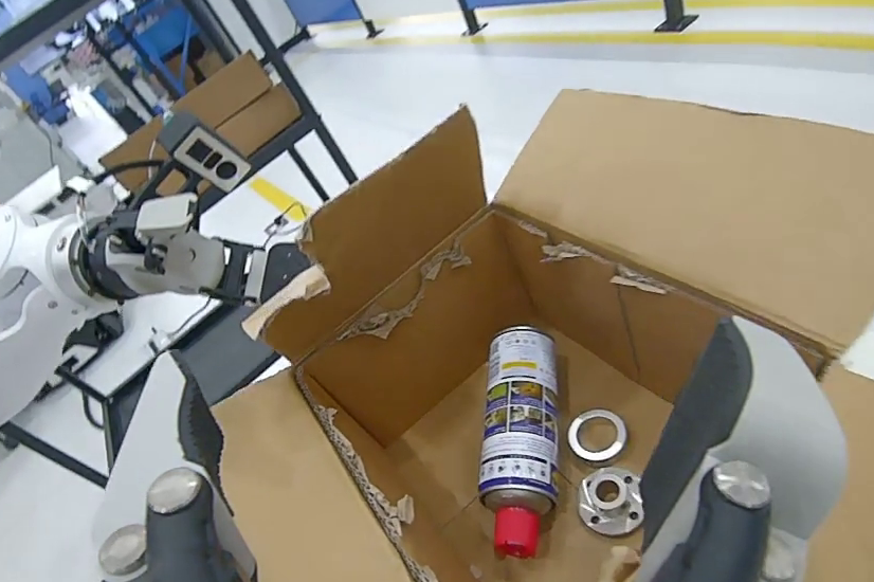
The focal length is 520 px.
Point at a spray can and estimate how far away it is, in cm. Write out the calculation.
Pixel: (522, 418)
Edges: (516, 557), (522, 326)
Size in pixels = √((522 - 516)² + (557 - 326)²) = 231 px
Real size ≈ 19.7 cm
Depth = focal length · real size / size in pixels = 520 · 19.7 / 231 = 44.3 cm
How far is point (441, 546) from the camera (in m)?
0.390
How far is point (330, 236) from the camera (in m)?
0.398
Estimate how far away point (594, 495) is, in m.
0.406
